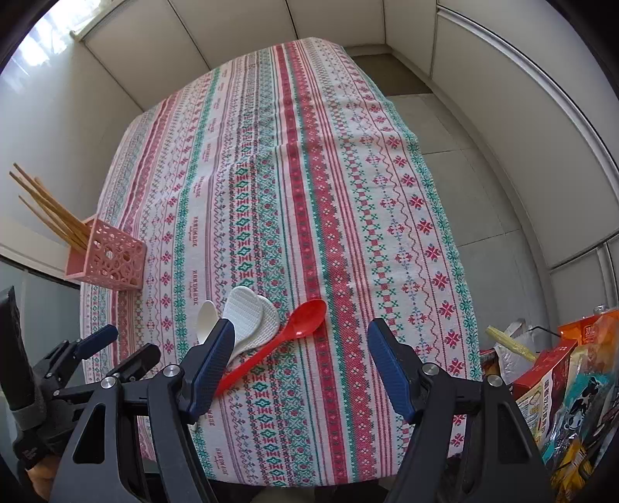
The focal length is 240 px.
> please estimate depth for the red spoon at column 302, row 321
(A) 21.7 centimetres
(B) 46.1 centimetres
(A) 21.7 centimetres
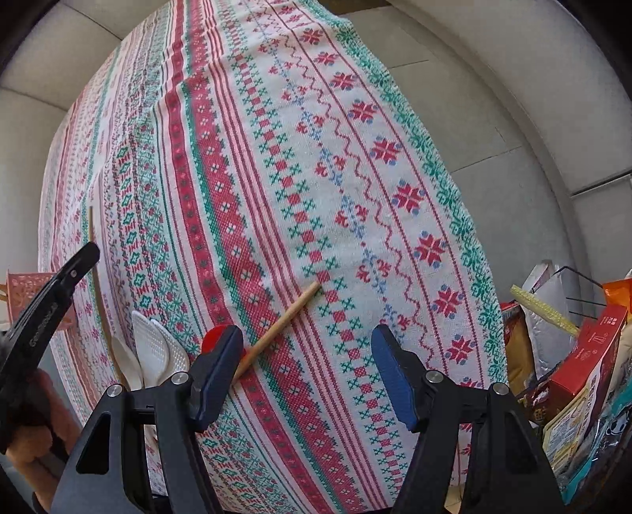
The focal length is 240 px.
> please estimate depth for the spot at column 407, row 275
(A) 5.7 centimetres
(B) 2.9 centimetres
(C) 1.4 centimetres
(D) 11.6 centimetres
(D) 11.6 centimetres
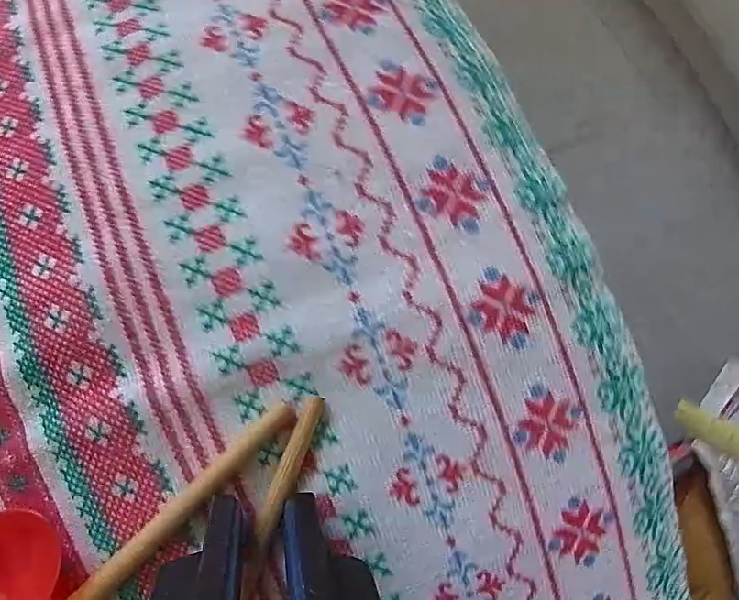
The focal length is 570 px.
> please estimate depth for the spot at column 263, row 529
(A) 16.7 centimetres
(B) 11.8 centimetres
(B) 11.8 centimetres
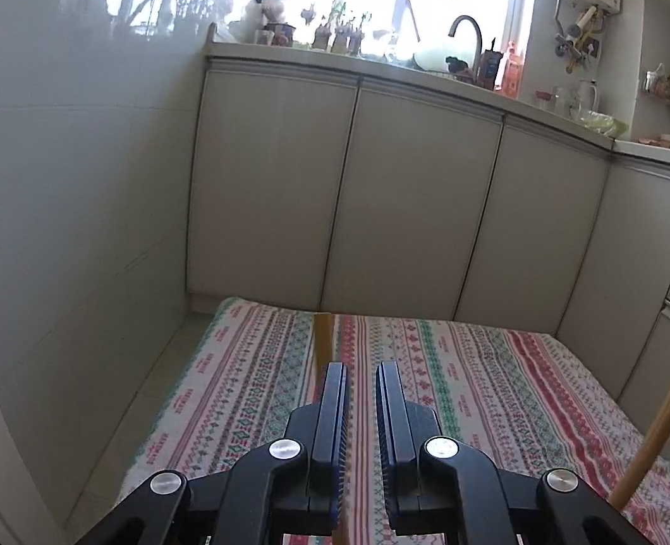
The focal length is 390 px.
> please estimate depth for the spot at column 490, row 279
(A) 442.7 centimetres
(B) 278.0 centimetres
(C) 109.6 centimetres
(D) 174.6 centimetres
(C) 109.6 centimetres
